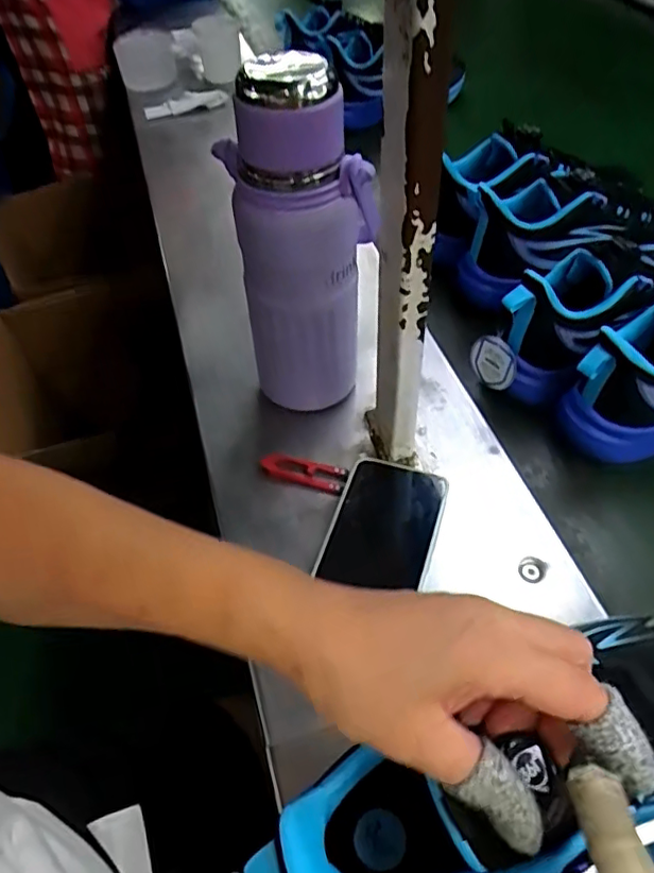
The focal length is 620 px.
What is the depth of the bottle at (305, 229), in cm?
45.1
